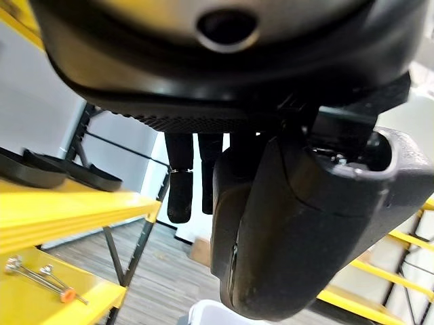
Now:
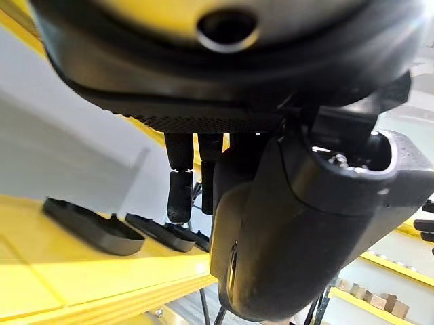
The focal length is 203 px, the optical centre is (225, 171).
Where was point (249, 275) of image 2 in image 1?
on the gripper
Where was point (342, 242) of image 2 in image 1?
on the gripper
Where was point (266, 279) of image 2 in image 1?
on the gripper
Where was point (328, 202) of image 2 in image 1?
on the gripper
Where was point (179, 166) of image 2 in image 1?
on the gripper
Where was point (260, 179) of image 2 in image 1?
on the gripper
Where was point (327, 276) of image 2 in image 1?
on the gripper
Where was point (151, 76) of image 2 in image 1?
on the gripper
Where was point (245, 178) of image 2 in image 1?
on the gripper
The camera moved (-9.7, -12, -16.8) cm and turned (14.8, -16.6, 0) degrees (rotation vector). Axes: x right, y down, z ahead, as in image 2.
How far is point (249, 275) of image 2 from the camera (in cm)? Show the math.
Match in image 1: it moves with the camera, so can't triangulate
Estimated depth ~ 8.3 cm
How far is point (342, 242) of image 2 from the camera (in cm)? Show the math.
Match in image 1: it moves with the camera, so can't triangulate
Estimated depth ~ 6.2 cm
